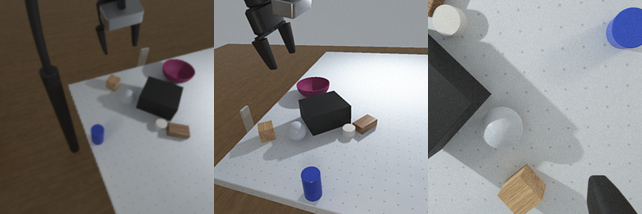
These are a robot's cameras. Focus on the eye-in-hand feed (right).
Query: the move, not forward, that aims the claw at the cylinder at (629, 28), in cm? Format: JSON Use signs: + is right and up.
Result: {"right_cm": 11.6, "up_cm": 4.5}
Query: How far should I advance the hand so its fingertips are level with the cube at (522, 191), in cm? Format: JSON
Result: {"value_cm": 23.0}
Query: Determine the left-right offset of the ball from the fingertips. Give it in cm. Format: JSON Count right as positive.
Result: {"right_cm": -3.9}
